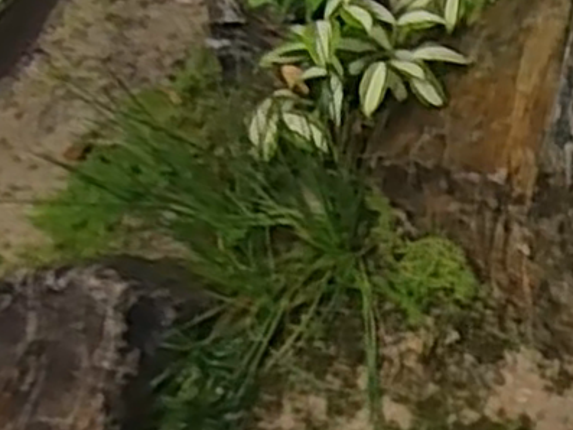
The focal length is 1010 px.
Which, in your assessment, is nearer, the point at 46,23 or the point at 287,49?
the point at 287,49

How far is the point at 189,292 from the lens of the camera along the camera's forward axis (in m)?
0.955

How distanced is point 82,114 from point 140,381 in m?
0.467

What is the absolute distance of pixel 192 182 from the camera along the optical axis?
1102 mm

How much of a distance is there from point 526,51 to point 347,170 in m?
0.214

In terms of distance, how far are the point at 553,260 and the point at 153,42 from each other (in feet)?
2.257

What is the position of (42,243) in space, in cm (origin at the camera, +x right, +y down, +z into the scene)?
(-26.3, 2.8, 116.8)

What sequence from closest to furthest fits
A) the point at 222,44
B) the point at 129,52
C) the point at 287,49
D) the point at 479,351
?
the point at 479,351, the point at 287,49, the point at 222,44, the point at 129,52

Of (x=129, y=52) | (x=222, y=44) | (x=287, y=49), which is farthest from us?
(x=129, y=52)

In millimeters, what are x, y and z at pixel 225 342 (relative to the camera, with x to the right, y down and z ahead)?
(-52, 115, 953)

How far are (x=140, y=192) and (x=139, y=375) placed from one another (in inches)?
10.34

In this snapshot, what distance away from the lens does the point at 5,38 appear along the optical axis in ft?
4.341

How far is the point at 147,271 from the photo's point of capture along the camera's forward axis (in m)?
0.951

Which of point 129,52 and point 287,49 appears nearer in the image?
point 287,49

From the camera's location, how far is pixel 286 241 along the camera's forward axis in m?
0.963

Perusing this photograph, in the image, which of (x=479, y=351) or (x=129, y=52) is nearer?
(x=479, y=351)

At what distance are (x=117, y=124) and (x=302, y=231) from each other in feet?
1.224

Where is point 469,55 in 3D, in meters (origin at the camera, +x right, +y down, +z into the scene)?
(0.187, -0.163, 1.007)

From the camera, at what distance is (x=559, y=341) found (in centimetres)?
88.4

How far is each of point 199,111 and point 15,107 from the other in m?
0.262

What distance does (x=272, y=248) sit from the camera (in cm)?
96.2

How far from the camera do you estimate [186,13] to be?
1.385 m

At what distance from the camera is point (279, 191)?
0.995 m
